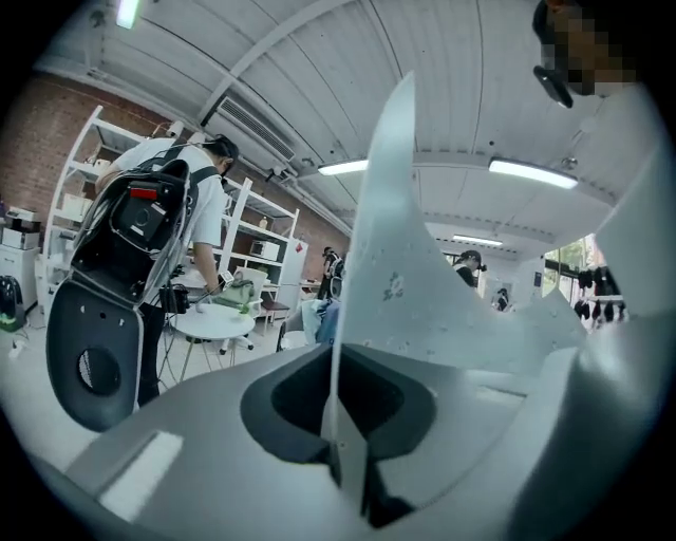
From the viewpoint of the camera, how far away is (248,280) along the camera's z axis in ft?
5.994

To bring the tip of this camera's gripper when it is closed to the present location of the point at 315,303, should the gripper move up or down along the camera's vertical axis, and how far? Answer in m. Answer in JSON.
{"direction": "down", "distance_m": 0.247}

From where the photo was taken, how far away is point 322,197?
3.801m

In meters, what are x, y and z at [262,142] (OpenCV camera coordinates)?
(-1.016, -1.777, 1.776)

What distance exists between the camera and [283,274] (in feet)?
8.757

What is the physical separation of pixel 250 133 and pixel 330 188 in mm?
1998

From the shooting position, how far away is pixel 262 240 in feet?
8.904

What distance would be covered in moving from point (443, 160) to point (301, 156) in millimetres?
2157

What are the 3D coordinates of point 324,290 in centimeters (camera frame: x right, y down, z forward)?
(-22.6, 47.4, 347.9)

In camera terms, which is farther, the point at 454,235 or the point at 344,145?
the point at 454,235

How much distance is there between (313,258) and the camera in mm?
4258

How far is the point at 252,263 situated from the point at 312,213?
6.996 ft

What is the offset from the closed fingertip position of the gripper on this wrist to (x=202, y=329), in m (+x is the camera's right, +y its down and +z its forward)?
(-0.628, 0.231, 0.483)

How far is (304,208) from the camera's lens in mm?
3668

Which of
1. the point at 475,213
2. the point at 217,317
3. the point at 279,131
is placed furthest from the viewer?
the point at 475,213

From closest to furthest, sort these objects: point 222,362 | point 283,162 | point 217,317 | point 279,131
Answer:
point 217,317, point 222,362, point 279,131, point 283,162

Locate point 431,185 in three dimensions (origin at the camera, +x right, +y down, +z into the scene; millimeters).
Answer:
(1676, -1448, 2344)

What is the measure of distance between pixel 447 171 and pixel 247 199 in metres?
3.015

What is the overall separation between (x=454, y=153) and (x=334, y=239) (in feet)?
12.756

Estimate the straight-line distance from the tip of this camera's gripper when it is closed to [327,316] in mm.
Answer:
1081

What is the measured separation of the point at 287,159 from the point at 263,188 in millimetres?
821

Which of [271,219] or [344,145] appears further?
[271,219]

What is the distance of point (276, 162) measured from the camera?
218.8 cm

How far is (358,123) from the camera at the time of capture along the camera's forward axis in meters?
1.534

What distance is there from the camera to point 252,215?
2548 mm

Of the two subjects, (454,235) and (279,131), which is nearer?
(279,131)

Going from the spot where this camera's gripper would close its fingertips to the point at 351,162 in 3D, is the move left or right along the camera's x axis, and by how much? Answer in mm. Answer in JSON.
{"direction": "right", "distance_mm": 201}
